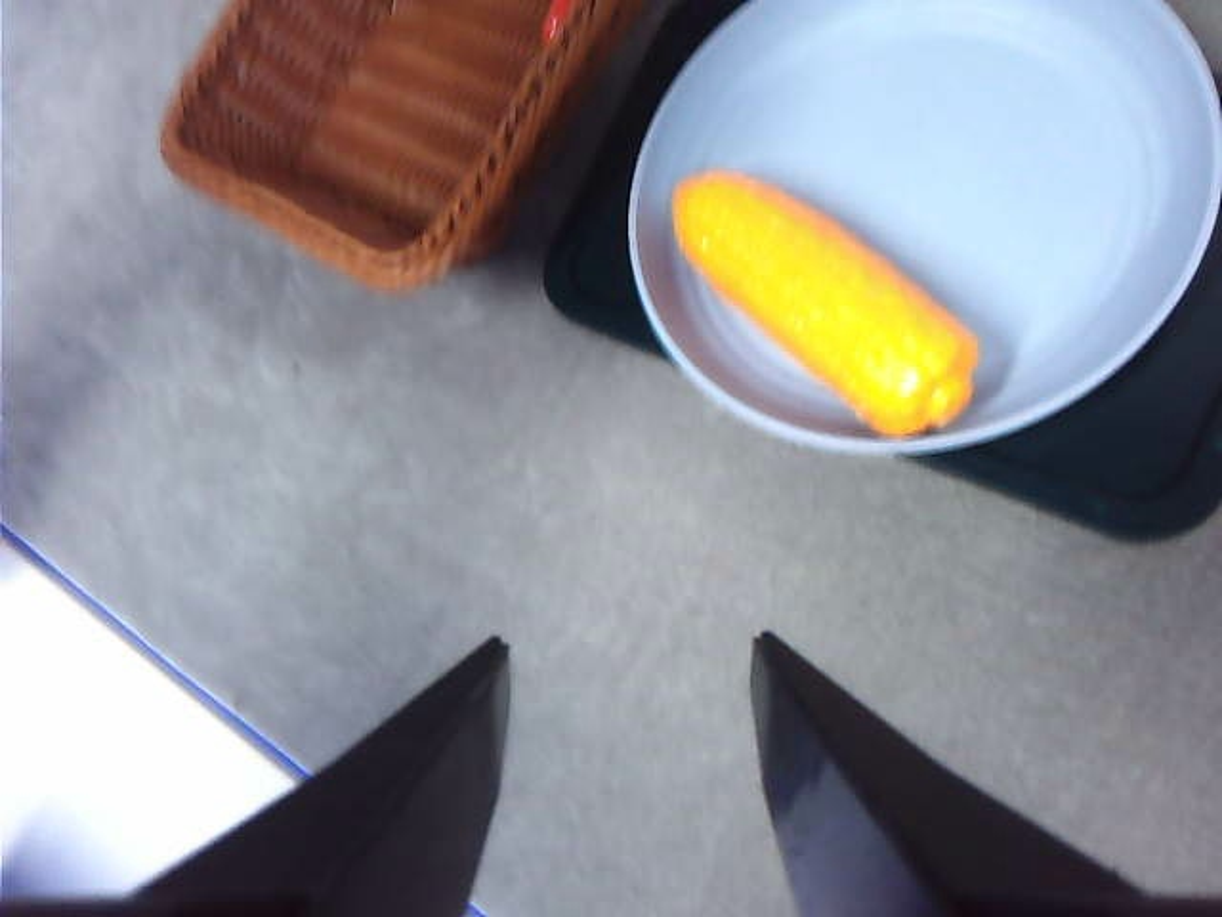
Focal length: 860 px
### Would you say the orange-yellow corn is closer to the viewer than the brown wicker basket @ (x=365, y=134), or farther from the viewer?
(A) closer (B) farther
A

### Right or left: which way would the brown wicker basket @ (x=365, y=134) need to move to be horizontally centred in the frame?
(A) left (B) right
B

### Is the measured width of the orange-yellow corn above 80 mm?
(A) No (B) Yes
A

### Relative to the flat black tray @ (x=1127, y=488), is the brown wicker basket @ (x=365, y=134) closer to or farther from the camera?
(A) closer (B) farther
B

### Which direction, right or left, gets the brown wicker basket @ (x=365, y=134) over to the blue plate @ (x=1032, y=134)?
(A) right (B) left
A

